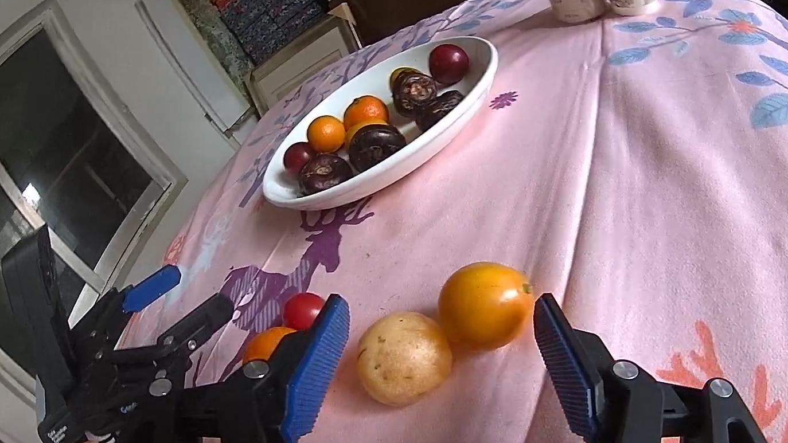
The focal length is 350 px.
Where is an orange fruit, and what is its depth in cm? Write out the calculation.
Position in the image: (485, 305)
Edge pixels: (486, 262), (486, 350)
Span in the image = 350 - 262 = 88 px
Real span: about 3.5 cm
Distance from the camera = focal length * real span / span in the image = 350 * 3.5 / 88 = 13.9 cm
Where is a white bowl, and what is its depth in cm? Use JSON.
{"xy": [475, 95], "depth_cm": 23.7}
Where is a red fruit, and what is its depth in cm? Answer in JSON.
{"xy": [304, 310], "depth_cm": 18.7}
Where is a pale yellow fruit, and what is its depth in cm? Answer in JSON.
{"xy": [405, 359], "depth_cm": 12.9}
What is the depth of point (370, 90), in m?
0.411
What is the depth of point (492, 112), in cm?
27.6
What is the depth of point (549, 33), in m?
0.335
